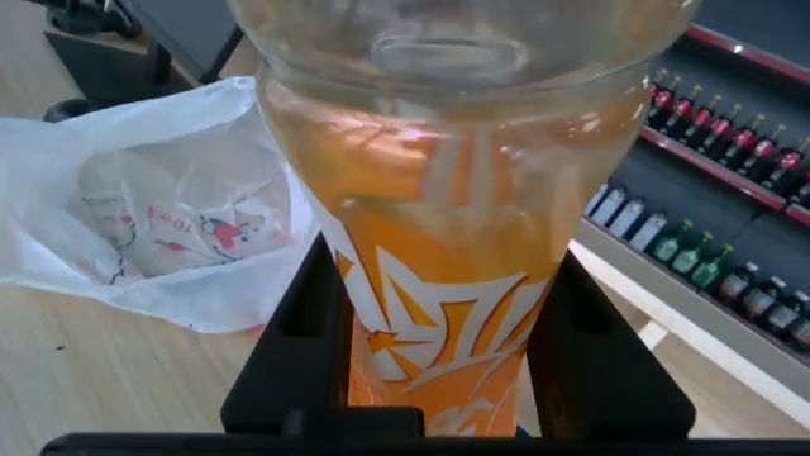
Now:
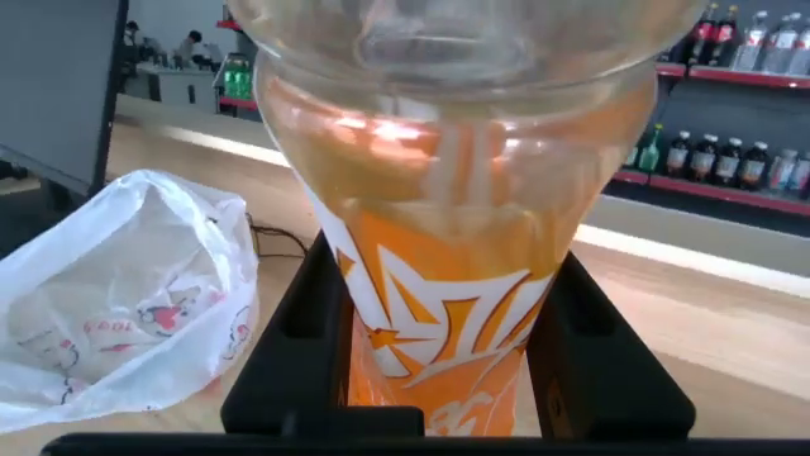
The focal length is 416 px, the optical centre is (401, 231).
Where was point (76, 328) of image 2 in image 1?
[140, 208]
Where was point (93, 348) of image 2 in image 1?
[150, 236]
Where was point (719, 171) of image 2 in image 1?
[772, 318]
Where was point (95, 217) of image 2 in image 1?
[199, 105]
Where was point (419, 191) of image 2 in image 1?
moved
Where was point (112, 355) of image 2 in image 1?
[165, 251]
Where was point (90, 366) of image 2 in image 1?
[143, 254]
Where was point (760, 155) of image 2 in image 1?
out of view
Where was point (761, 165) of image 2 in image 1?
out of view
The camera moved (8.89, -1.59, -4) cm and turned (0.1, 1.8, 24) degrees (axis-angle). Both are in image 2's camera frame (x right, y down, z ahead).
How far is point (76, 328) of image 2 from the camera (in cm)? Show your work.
Match in image 1: (140, 208)
Lens distortion: small
Corrected for the turn = (140, 208) rotated by (-0.1, -1.8, -24) degrees = (135, 321)
Disparity in x = 135 - 76 = 59 px
Pixels from centre = 135 - 401 = -266 px
Depth = (focal length * move right - pixels from centre * move ahead) / disparity = (416 * 8.89 - (-266) * (-4)) / 59 = (3698.24 - 1064) / 59 = 2634.24 / 59 = 44.6 cm
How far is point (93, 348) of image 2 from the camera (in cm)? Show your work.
Match in image 1: (150, 236)
Lens distortion: small
Corrected for the turn = (150, 236) rotated by (-0.1, -1.8, -24) degrees = (157, 343)
Disparity in x = 157 - 93 = 64 px
Pixels from centre = 157 - 401 = -244 px
Depth = (focal length * move right - pixels from centre * move ahead) / disparity = (416 * 8.89 - (-244) * (-4)) / 64 = (3698.24 - 976) / 64 = 2722.24 / 64 = 42.5 cm
